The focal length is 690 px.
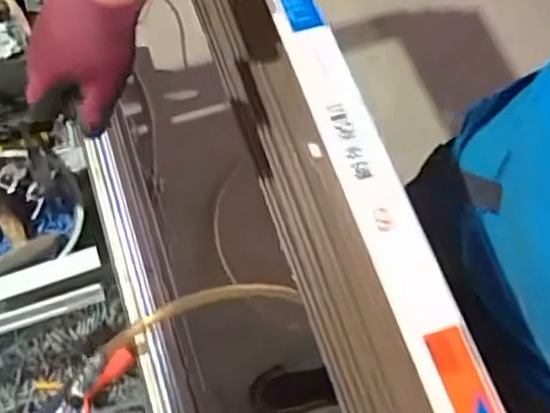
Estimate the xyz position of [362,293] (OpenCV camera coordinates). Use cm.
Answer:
(7.2, 7.1, 57.3)

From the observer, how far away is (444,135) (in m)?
1.69

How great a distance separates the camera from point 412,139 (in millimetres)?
1668

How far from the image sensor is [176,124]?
5.318ft

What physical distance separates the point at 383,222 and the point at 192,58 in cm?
157.6

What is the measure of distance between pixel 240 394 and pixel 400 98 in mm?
806

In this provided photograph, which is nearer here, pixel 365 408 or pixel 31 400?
pixel 365 408

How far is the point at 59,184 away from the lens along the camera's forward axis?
0.99m

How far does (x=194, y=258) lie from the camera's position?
5.162 feet

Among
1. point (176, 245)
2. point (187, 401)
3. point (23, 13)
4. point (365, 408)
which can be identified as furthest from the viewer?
point (176, 245)

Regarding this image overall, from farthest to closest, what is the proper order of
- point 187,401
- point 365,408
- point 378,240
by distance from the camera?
point 187,401 > point 365,408 > point 378,240

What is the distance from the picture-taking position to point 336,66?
0.48m

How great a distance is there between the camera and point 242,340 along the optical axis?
1.45 metres

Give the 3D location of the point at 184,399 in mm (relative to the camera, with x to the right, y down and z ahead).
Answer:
(-98, 208, 756)

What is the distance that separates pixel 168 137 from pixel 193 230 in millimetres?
227

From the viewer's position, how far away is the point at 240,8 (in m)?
0.59

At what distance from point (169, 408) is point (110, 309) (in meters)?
0.24

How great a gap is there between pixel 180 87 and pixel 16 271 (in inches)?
33.80

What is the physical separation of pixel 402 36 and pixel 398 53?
0.05m

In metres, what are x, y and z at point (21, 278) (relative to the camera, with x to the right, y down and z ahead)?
(-0.324, 0.091, 0.874)

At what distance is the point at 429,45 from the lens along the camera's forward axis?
1741mm

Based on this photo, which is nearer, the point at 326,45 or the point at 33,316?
the point at 326,45

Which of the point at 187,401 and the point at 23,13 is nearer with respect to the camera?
the point at 187,401
